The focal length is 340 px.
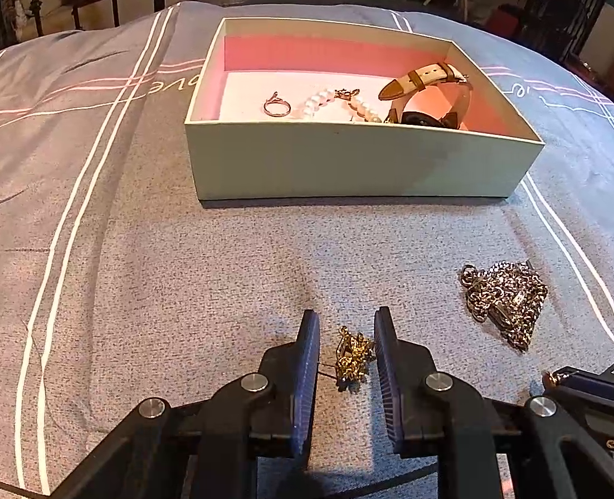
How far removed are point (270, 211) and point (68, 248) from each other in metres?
0.118

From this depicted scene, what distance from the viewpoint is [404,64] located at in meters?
0.263

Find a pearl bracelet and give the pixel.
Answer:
(326, 100)

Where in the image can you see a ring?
[276, 107]

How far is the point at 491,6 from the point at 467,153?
10.348 ft

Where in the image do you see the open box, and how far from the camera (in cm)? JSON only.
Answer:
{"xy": [359, 159], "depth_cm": 16.3}

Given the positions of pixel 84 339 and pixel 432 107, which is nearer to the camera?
pixel 84 339

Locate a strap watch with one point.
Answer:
[429,95]

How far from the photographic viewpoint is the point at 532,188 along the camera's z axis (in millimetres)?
211

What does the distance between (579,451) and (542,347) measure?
113 mm

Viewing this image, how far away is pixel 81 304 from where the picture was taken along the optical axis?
13.8 centimetres

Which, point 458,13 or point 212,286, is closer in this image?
point 212,286

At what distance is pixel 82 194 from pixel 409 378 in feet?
0.685

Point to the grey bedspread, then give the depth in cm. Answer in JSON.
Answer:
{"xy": [125, 245], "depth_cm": 15.6}

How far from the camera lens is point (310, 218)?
0.567 feet

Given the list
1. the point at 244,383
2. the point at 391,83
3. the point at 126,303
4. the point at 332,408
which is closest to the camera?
the point at 244,383

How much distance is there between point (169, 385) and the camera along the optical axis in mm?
119

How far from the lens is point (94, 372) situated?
11.8 centimetres

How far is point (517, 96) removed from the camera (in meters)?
0.295

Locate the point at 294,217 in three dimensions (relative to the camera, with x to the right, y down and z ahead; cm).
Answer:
(-0.6, -1.6, 17.3)

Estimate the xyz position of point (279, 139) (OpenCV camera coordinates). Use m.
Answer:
(-0.013, -0.049, 0.148)

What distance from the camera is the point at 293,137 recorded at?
0.149 m

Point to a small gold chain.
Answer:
(353,357)
